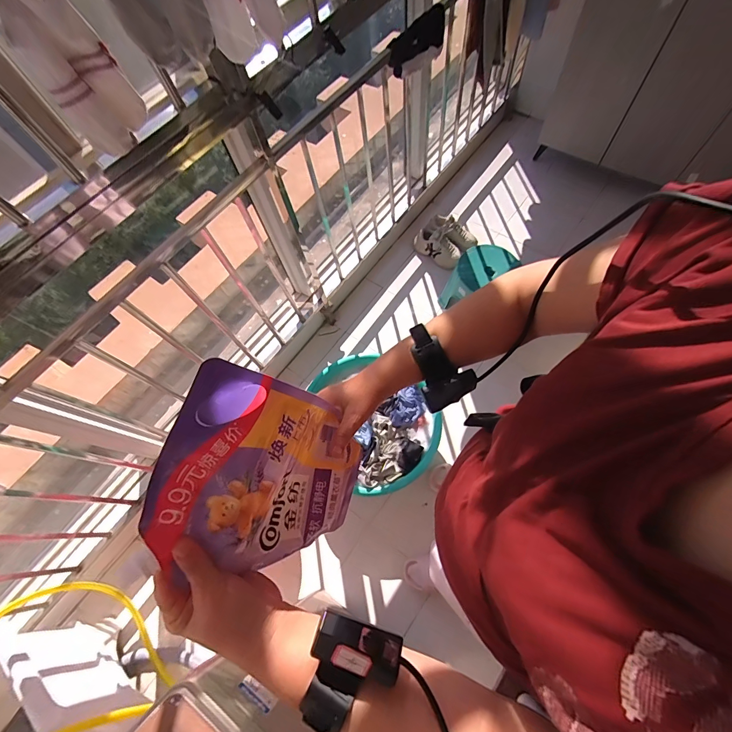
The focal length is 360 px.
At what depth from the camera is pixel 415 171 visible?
1689 mm

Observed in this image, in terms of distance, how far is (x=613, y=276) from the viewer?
0.910 feet

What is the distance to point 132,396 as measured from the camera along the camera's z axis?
156.0 centimetres

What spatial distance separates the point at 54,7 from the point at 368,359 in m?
1.12

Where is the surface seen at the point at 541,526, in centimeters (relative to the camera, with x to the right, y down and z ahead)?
(11.8, 10.8, 23.9)

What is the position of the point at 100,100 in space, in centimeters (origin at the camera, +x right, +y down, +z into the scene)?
(-44.2, -44.2, 59.2)

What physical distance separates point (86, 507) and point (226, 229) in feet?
4.25

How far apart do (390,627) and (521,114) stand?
2691mm

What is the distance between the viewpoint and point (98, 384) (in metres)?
1.48

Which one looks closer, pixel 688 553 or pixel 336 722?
pixel 688 553

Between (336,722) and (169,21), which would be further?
(169,21)

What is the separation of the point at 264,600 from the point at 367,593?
113.0cm

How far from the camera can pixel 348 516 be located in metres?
1.35

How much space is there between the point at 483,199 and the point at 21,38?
6.009ft

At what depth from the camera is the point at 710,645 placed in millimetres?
156

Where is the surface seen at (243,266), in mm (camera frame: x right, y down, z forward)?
(-646, -521, 1865)

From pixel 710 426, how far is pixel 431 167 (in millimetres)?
1814

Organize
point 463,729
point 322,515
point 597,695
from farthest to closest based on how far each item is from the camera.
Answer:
1. point 322,515
2. point 463,729
3. point 597,695

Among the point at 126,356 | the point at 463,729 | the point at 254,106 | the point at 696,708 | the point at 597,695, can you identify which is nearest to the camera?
the point at 696,708

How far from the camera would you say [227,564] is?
320mm

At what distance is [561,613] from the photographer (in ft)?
0.67

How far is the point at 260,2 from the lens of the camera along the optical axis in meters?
0.60

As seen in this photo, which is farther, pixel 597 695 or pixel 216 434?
pixel 216 434
